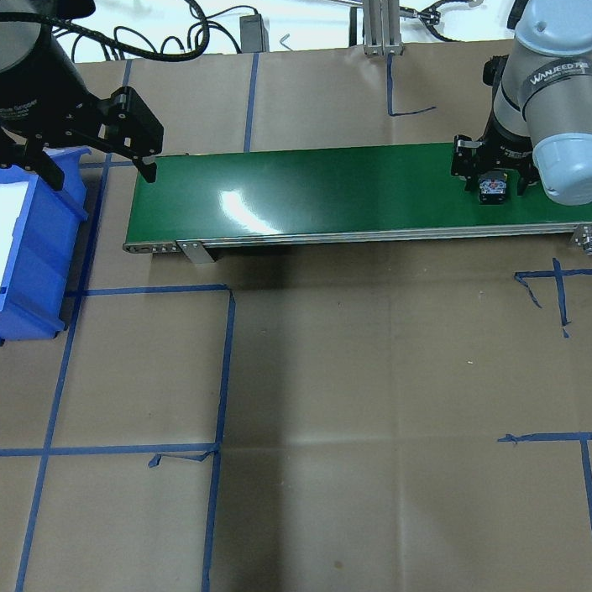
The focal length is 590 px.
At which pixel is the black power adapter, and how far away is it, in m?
(254, 32), 1.212 m
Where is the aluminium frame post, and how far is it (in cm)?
(380, 6), 97.5 cm
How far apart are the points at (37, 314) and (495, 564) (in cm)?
69.9
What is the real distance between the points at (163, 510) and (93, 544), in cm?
9.3
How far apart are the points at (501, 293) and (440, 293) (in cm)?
9.1
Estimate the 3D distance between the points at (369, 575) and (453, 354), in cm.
30.6
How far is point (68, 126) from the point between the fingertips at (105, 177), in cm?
9.5
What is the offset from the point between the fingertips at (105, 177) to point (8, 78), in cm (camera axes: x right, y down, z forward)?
0.5, -4.1, -15.6
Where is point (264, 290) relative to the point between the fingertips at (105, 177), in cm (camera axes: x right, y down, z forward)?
9.4, 11.2, 31.7
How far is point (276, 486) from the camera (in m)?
0.773
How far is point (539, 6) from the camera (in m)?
0.534
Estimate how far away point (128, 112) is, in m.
0.478
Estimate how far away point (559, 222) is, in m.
0.836
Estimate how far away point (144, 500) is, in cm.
77.1
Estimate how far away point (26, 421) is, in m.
0.830
